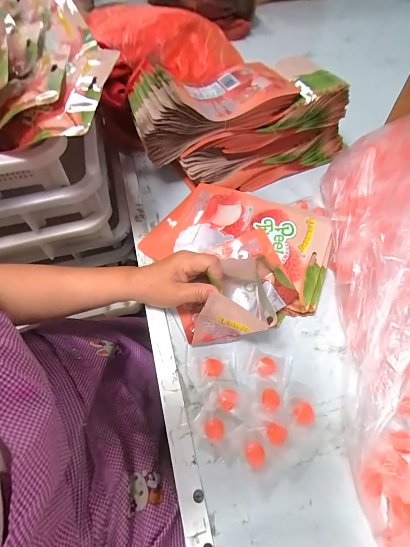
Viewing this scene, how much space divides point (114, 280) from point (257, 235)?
0.206m

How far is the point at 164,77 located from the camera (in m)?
0.436

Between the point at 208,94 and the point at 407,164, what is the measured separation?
1.102 ft

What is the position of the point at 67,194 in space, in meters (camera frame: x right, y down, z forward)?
(-0.187, -0.107, 0.375)

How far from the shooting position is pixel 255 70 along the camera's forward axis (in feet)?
1.537

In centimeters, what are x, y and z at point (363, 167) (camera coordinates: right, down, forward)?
(21.7, -14.5, 37.6)

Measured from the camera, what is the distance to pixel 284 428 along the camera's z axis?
286mm

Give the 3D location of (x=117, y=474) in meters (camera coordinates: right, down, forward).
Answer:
(-0.101, 0.233, 0.318)

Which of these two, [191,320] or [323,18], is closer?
[191,320]

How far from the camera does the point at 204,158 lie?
0.462 m

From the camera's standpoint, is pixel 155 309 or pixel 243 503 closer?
pixel 243 503

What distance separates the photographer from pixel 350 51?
818 mm

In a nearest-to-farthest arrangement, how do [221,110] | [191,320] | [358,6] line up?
[191,320] < [221,110] < [358,6]

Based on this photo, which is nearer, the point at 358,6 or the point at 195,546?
the point at 195,546

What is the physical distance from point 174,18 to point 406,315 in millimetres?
597

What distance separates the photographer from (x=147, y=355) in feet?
1.683

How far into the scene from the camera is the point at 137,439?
1.206ft

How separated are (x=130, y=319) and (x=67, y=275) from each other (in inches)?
10.93

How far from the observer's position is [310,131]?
478 millimetres

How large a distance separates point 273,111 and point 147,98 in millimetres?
203

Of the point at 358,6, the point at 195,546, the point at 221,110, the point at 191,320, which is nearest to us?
the point at 195,546

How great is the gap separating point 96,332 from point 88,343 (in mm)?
65

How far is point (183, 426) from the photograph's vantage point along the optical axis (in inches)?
11.76
